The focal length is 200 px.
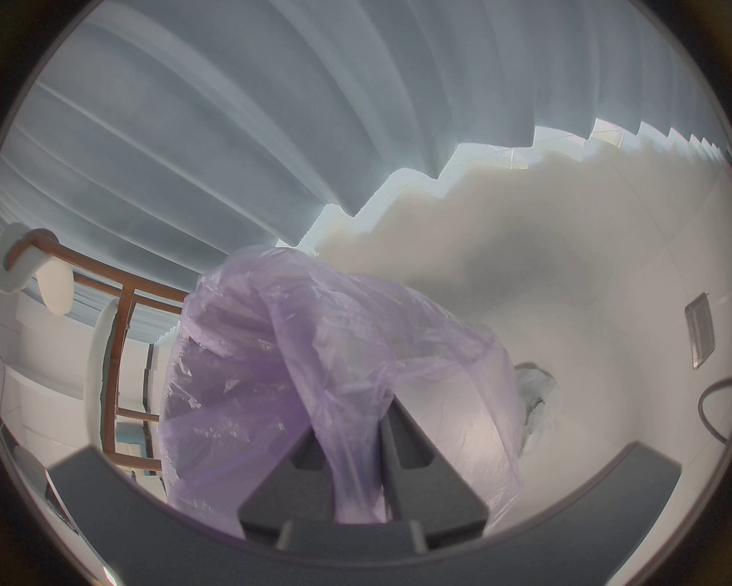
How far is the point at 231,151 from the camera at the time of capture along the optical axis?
310 millimetres

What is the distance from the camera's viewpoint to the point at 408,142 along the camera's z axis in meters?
0.332

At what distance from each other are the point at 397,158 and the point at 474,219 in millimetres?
234

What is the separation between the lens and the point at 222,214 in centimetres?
45.9

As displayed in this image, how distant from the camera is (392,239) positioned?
0.427 meters

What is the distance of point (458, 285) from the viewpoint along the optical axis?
1.053ft

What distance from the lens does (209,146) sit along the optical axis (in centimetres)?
27.4

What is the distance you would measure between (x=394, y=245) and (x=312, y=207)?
10.51 inches

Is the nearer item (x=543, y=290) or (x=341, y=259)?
(x=543, y=290)

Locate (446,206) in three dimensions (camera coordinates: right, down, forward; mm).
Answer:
(172, -184, 382)

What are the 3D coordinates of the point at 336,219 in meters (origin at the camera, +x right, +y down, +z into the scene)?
(-0.084, -0.214, 0.549)

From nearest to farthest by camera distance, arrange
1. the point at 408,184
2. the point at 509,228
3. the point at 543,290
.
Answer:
the point at 543,290 < the point at 509,228 < the point at 408,184

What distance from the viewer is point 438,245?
1.195 feet

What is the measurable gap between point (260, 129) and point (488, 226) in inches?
18.97

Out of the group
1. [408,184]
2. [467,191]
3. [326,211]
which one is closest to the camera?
[467,191]

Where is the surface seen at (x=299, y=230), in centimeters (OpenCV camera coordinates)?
(-18.5, -17.7, 52.2)

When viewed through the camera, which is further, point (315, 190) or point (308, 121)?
point (315, 190)

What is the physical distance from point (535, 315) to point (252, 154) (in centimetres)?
62.0

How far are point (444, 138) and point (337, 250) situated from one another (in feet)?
1.183

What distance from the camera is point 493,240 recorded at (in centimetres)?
30.9

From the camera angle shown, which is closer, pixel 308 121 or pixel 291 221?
pixel 308 121

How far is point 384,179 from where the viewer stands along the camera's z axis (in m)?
0.449

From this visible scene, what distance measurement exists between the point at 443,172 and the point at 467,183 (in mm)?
77
